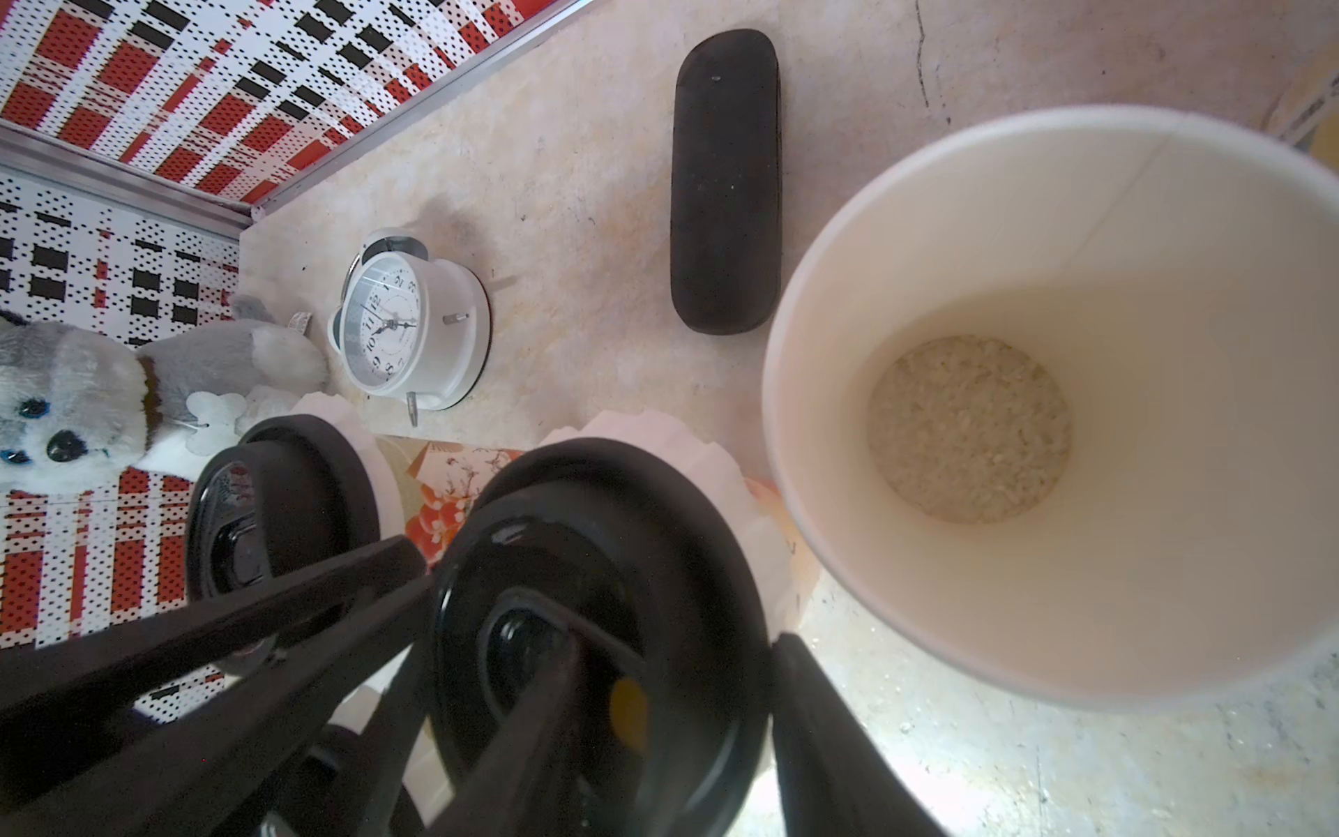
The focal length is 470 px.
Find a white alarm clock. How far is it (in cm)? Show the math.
Location: (411, 326)
Edges: (344, 289), (481, 371)
Size in the image = √((481 − 344)² + (371 − 289)²) = 160 px
Physical size ≈ 12.8 cm
Distance from the camera = focal length × physical size / size in the image = 470 × 12.8 / 160 = 37.6 cm
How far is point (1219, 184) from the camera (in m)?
0.07
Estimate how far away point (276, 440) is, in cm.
16.3
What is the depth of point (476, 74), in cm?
41.9
